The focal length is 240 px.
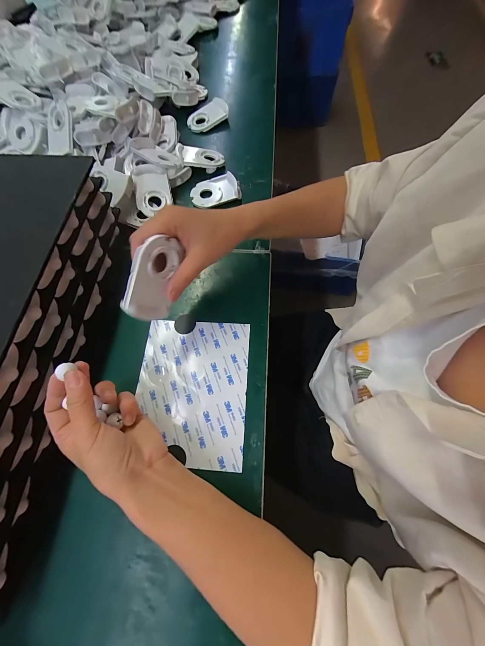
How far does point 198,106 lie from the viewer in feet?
1.80

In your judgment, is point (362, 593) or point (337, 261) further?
point (337, 261)

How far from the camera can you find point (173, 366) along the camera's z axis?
31.6 cm

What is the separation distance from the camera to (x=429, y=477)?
19.2 cm

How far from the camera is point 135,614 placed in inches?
9.13

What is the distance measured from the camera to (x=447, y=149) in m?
0.20

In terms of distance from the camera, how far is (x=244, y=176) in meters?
0.44

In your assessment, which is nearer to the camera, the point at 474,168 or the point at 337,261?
the point at 474,168

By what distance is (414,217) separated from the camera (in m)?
0.23

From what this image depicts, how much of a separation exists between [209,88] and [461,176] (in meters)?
0.66

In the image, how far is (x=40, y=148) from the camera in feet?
1.41

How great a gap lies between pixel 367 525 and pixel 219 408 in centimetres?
33.7

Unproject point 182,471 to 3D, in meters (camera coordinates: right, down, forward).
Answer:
(-0.056, 0.139, 0.229)

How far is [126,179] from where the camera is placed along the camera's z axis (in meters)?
0.39

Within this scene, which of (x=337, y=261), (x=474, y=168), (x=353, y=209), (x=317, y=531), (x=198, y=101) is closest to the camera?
(x=474, y=168)

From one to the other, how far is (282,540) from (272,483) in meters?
0.20

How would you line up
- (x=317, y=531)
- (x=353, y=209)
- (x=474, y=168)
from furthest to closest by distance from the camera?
(x=317, y=531) > (x=353, y=209) > (x=474, y=168)

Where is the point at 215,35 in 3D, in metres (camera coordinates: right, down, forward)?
(-0.086, -0.911, 0.775)

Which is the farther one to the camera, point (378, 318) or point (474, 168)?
point (378, 318)

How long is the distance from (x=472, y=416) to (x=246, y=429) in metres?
0.20

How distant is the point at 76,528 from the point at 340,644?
0.27 m

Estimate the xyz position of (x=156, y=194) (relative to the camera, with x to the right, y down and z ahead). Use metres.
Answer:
(-0.144, -0.215, 0.408)

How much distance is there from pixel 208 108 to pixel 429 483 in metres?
0.70
